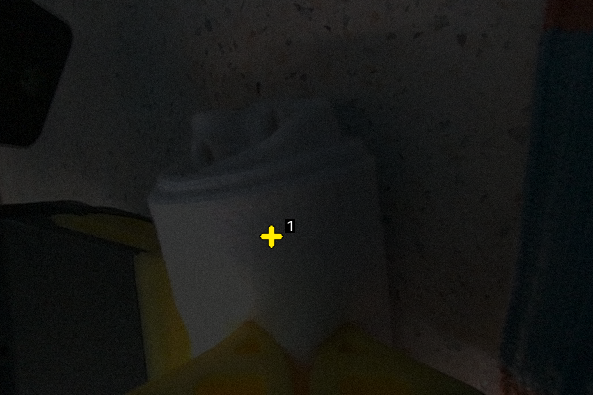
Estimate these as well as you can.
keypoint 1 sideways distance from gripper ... 6 mm left
